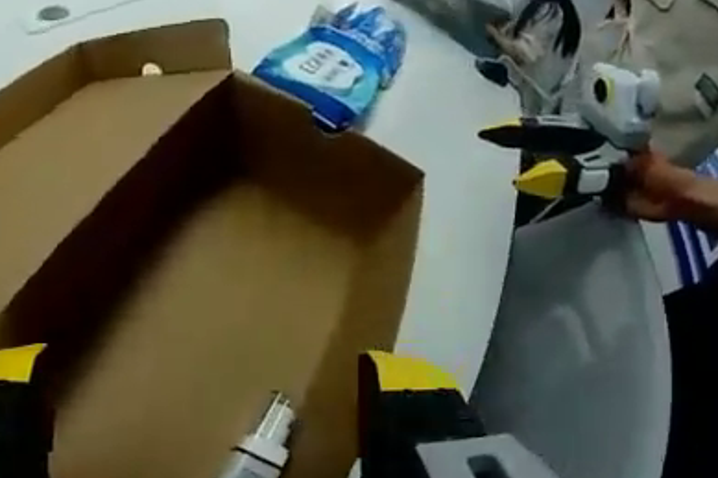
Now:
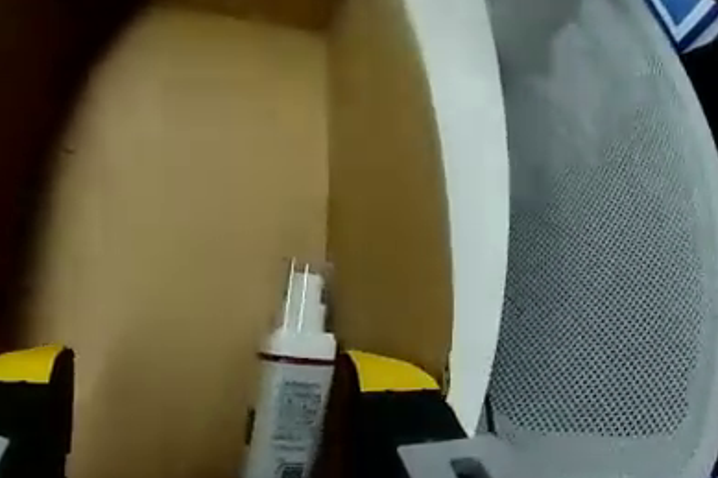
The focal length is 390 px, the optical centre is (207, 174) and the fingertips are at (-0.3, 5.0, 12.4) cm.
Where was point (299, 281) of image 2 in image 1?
[278, 409]
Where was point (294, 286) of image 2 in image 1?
[273, 411]
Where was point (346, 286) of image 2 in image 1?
[308, 424]
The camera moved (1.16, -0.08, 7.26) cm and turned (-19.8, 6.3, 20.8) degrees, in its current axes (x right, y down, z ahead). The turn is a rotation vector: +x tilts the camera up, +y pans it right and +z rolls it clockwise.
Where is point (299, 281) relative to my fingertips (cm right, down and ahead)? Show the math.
In image 1: (278, 409)
Lens distortion: too large to triangulate
Estimated depth ≈ 15.1 cm
Right of the camera ≈ 3.8 cm
Down from the camera ≈ 4.3 cm
Offset = (right, down, depth) - fingertips = (3.8, 4.3, 15.1) - (-0.3, 5.0, 12.4) = (4.1, -0.7, 2.7) cm
Between the fingers? no
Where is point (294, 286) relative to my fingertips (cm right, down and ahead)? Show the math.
In image 1: (273, 411)
Lens distortion: too large to triangulate
Estimated depth ≈ 14.9 cm
Right of the camera ≈ 3.5 cm
Down from the camera ≈ 4.5 cm
Offset = (right, down, depth) - fingertips = (3.5, 4.5, 14.9) - (-0.3, 5.0, 12.4) = (3.8, -0.5, 2.5) cm
Between the fingers? no
